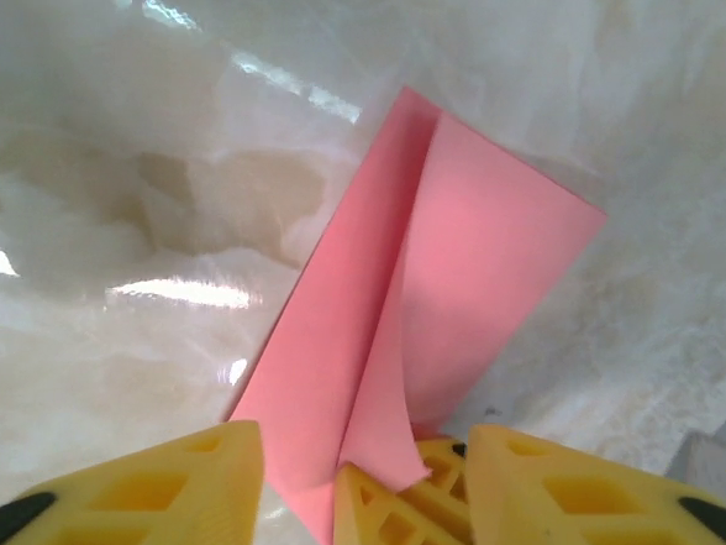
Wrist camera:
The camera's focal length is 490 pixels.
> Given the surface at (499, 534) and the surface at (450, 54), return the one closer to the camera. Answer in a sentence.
That's the surface at (499, 534).
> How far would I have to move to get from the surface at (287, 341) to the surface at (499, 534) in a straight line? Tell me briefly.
About 7.6 cm.
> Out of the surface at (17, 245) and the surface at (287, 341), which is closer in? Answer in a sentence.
That's the surface at (17, 245).
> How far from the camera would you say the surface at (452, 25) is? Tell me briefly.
Roughly 10.3 cm.
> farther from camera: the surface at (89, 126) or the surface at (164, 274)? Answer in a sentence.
That's the surface at (164, 274).
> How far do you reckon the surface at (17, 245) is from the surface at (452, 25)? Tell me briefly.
~9.6 cm
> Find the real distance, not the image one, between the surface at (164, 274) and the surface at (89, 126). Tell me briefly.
Just about 3.4 cm.
